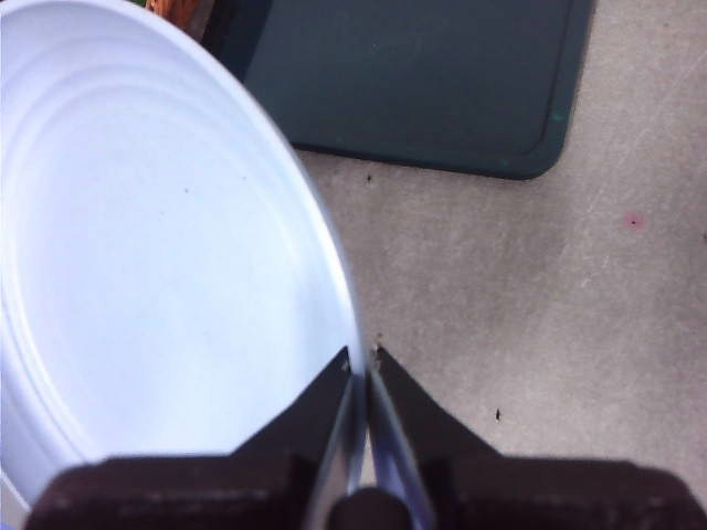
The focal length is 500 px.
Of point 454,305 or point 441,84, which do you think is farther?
point 441,84

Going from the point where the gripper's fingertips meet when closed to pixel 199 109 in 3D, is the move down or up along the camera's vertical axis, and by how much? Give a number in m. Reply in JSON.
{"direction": "up", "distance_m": 0.074}

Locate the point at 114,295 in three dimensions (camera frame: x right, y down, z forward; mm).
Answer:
(-91, 12, 183)

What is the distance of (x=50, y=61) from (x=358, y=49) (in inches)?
9.10

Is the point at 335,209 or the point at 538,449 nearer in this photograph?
the point at 538,449

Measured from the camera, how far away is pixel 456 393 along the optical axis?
28.7 centimetres

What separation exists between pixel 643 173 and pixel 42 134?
29.7 cm

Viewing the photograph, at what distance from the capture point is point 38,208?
18.2 centimetres

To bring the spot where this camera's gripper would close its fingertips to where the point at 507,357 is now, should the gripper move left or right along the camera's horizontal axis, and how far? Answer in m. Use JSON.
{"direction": "right", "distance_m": 0.082}

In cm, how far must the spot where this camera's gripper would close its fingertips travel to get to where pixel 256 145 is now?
7.0

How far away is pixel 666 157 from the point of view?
0.947 ft

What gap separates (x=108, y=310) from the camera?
185mm

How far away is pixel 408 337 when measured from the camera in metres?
0.301

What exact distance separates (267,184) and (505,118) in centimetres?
21.6

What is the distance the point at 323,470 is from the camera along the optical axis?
0.262 ft

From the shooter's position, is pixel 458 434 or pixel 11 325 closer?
pixel 458 434

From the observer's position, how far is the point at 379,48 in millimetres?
344

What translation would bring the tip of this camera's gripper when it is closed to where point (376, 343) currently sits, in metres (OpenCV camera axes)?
(0.007, 0.020, 0.182)

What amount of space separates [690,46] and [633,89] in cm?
4.3

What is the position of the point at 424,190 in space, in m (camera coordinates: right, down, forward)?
(0.040, -0.047, 0.319)

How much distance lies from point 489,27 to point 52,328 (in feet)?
0.993

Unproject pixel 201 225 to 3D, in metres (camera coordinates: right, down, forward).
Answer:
(-0.052, -0.012, 0.160)

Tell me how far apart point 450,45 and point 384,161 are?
0.291 ft

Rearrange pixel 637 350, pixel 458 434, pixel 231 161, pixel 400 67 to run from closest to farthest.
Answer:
1. pixel 458 434
2. pixel 231 161
3. pixel 637 350
4. pixel 400 67

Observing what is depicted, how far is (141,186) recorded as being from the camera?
16.5 centimetres

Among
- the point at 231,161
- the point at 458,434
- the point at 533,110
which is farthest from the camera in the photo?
the point at 533,110

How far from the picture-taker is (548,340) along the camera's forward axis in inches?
11.11
